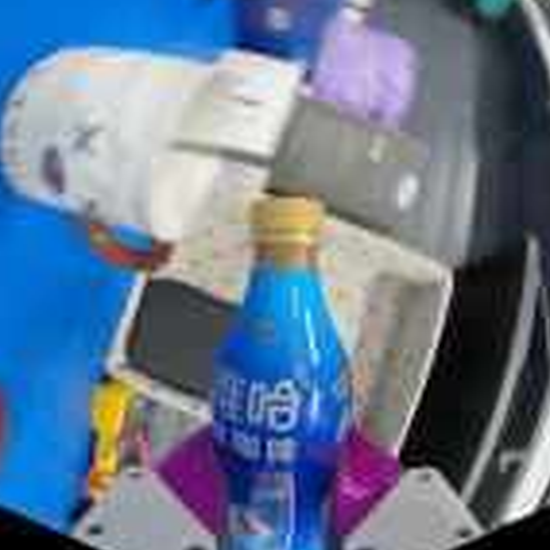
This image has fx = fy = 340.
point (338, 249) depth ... 42.5 cm
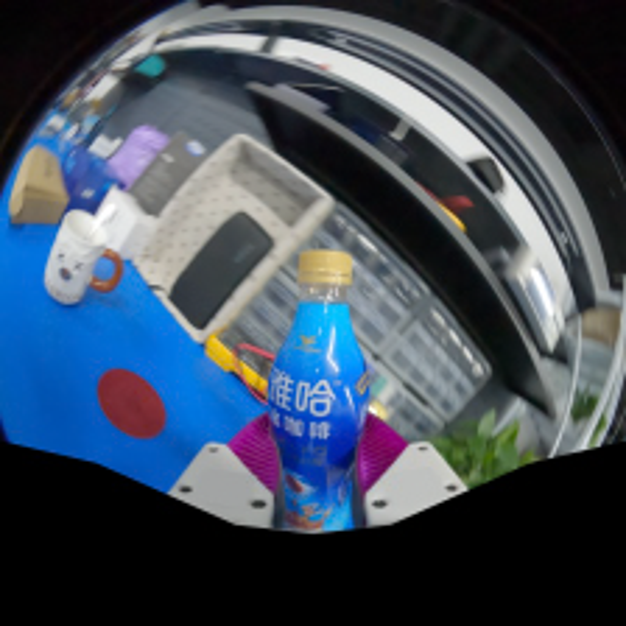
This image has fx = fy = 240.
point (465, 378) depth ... 49.9 cm
